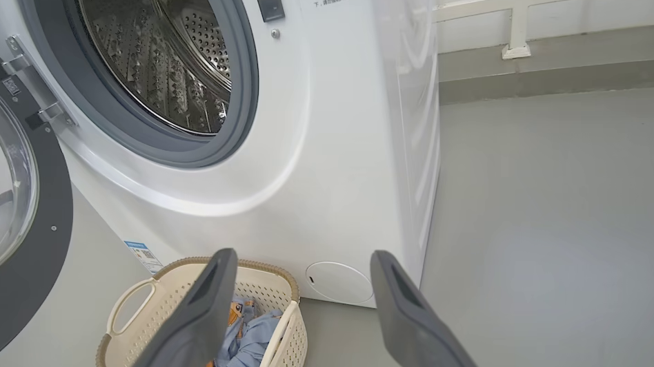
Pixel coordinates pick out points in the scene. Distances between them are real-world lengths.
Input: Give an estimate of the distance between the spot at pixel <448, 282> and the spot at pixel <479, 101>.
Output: Close to 25.5 inches.
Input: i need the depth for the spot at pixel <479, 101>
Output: The camera is 40.0 inches from the spot at pixel <479, 101>.
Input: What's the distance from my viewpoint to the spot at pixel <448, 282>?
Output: Approximately 21.8 inches.
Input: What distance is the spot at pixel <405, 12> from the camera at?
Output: Around 14.1 inches.
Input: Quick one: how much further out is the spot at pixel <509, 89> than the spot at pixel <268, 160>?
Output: 22.6 inches more distance.
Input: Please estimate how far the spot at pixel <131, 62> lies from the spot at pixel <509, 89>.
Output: Somewhere around 36.4 inches.
